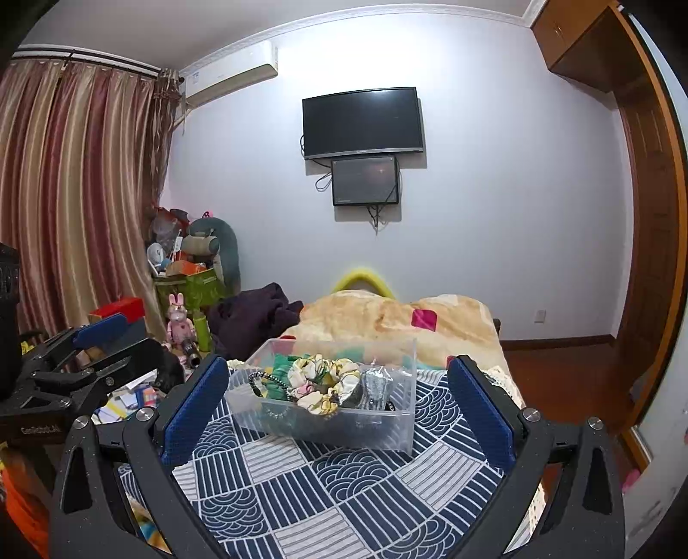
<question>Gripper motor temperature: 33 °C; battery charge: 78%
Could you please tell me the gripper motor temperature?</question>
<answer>The gripper motor temperature is 33 °C.</answer>
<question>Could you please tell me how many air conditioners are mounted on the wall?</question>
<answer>Just one</answer>
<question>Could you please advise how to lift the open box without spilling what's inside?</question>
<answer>Keep it level and lift gently</answer>
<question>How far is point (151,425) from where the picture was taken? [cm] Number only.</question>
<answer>6.0</answer>
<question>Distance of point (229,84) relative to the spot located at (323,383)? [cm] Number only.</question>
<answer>218.7</answer>
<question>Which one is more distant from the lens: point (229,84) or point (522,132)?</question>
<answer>point (229,84)</answer>
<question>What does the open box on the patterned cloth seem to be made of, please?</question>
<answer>It seems to be made of clear plastic.</answer>
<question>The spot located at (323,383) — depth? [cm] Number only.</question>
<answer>30.4</answer>
